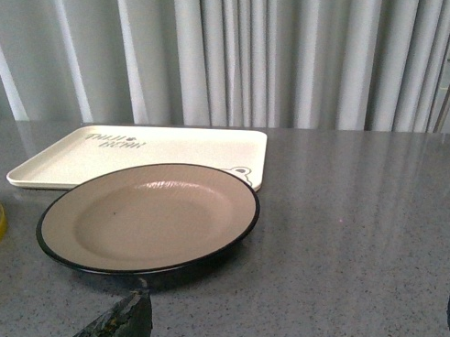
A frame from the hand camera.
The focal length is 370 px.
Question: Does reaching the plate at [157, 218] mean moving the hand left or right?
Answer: left

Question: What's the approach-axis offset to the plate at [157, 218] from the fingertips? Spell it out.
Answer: two hundred ninety millimetres

